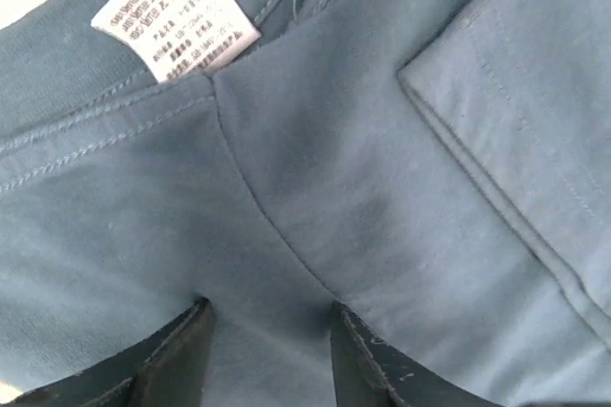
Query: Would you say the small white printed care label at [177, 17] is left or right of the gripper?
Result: left
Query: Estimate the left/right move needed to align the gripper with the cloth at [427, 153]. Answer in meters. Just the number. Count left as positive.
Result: -0.05
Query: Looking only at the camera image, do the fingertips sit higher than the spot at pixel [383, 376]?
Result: yes
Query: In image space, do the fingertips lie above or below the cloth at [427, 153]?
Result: below
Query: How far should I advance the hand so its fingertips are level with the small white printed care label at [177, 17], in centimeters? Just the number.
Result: 3
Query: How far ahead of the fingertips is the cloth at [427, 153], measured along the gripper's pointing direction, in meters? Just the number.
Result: 0.03
